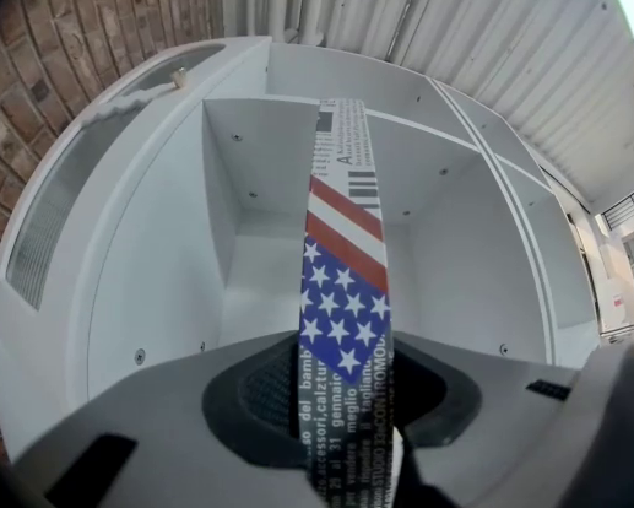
Which one is closer up, the point at pixel (343, 298) or the point at (487, 176)?
point at pixel (343, 298)
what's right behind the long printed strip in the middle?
an empty white shelf compartment
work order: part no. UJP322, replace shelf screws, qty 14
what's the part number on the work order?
the part number is UJP322.
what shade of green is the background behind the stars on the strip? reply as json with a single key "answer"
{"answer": "it isn't green, the stars are on a blue background"}
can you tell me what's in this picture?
a wide-angle view of a gripper with a long strip printed with stars, stripes and text, in front of a white unit with empty compartments.
